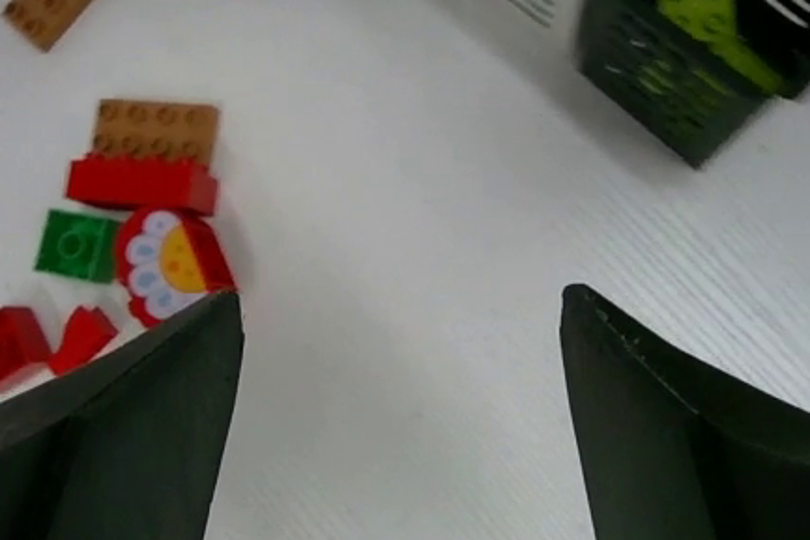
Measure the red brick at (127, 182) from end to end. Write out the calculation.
True size: about 7.0 cm
Edges: (68, 178), (218, 190)
Apparent size = sqrt((218 - 68)^2 + (190 - 178)^2) = 150 px
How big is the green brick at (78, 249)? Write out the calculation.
True size: about 3.1 cm
Edges: (73, 277), (86, 213)
Apparent size = sqrt((86 - 73)^2 + (277 - 213)^2) = 65 px
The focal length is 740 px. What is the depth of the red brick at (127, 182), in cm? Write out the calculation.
Distance = focal length * true size / apparent size = 740 * 7.0 / 150 = 34.5 cm
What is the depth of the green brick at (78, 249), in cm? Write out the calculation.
Distance = focal length * true size / apparent size = 740 * 3.1 / 65 = 35.3 cm
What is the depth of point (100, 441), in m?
0.084
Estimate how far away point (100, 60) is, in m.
0.392
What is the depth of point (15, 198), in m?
0.385
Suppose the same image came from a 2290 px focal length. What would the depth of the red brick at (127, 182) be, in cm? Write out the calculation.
Distance = focal length * true size / apparent size = 2290 * 7.0 / 150 = 106.9 cm
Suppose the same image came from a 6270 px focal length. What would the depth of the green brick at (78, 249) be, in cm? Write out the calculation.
Distance = focal length * true size / apparent size = 6270 * 3.1 / 65 = 299.0 cm
